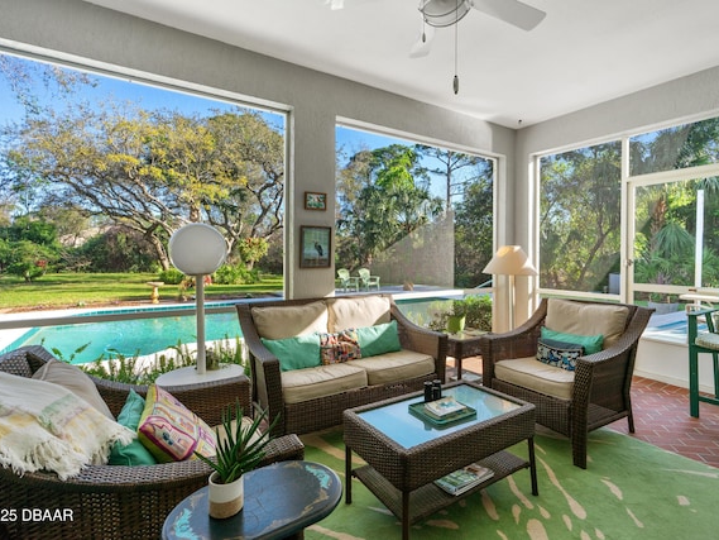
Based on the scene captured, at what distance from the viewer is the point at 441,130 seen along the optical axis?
4371mm

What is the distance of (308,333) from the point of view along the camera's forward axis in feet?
10.3

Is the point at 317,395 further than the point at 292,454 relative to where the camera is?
Yes

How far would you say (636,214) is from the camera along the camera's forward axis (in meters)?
4.01

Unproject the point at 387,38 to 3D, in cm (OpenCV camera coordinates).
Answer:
(22, -176, 298)

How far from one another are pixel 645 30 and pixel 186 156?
3614 millimetres

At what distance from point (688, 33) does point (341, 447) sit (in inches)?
153

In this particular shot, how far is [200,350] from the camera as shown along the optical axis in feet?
7.99

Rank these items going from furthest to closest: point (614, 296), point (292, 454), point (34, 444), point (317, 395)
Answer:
1. point (614, 296)
2. point (317, 395)
3. point (292, 454)
4. point (34, 444)

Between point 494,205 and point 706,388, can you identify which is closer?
point 706,388

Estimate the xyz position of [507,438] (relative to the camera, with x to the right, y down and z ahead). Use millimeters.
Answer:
(737, 835, 1917)

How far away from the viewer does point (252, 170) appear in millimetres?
3475

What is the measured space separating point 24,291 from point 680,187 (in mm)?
5535

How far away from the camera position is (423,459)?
1651 mm

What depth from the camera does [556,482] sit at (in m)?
2.14

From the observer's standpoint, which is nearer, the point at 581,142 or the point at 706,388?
the point at 706,388

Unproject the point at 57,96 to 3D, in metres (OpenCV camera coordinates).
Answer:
(-2.09, -1.20, 2.81)

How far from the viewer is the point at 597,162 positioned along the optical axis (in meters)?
4.31

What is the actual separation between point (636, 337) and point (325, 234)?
2572 mm

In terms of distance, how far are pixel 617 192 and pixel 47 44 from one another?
5.10 metres

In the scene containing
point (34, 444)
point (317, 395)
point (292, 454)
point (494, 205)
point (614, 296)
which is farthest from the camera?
point (494, 205)

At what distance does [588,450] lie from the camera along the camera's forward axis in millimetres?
2483

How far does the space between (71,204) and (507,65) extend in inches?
142
